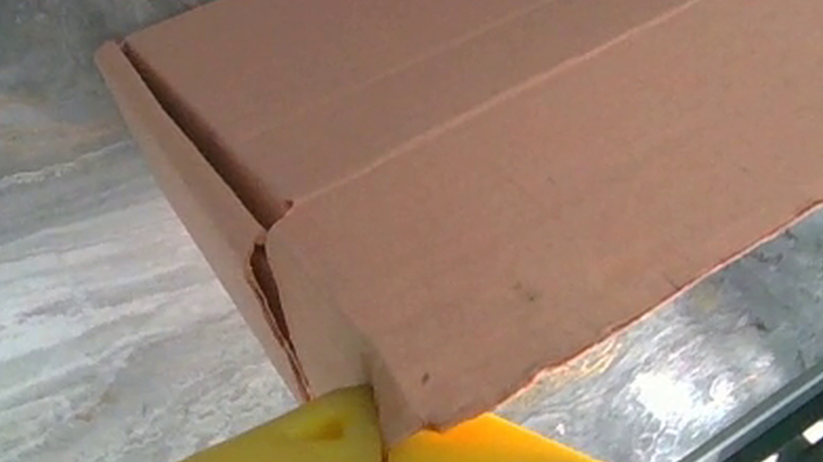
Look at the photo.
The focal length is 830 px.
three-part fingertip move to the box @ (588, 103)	Right by 29 mm; up by 26 mm; forward by 35 mm.
